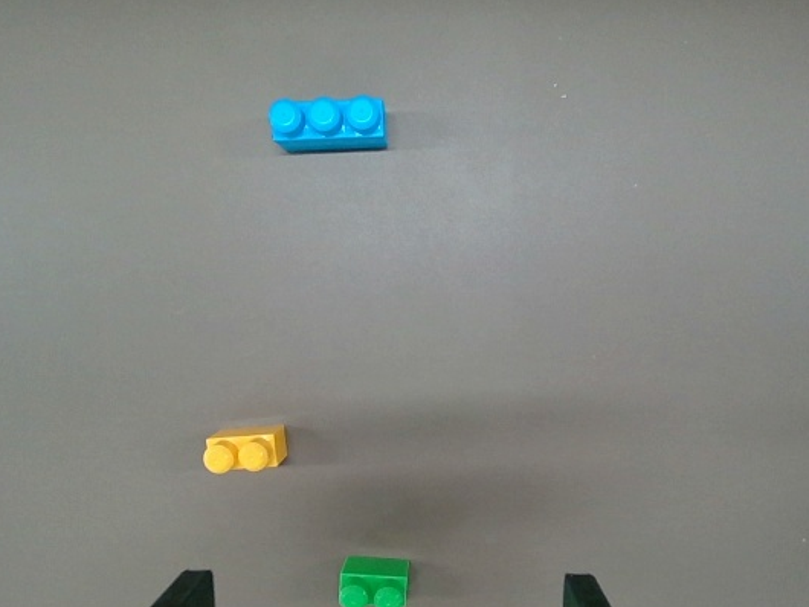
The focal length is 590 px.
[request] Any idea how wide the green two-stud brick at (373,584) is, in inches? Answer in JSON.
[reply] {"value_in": 2.5}
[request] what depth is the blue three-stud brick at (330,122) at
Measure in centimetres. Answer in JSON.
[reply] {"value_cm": 49.3}
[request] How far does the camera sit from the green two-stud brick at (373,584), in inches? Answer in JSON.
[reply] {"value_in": 21.8}
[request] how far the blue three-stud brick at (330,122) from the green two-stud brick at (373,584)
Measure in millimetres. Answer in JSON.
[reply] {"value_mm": 415}
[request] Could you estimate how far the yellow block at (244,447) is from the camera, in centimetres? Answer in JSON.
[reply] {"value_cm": 51.4}
